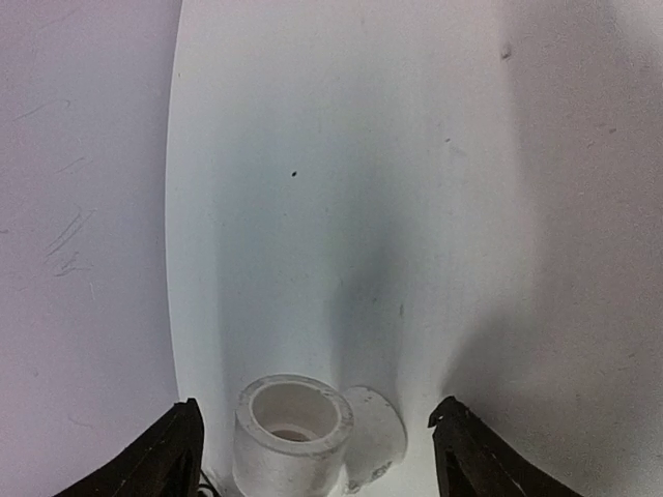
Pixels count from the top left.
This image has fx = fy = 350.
Q1. Check the distance from my fingertips to the white fitting at (293, 421). Reply in plain English.
A1. The white fitting at (293, 421) is located 0.5 in from the end effector's fingertips.

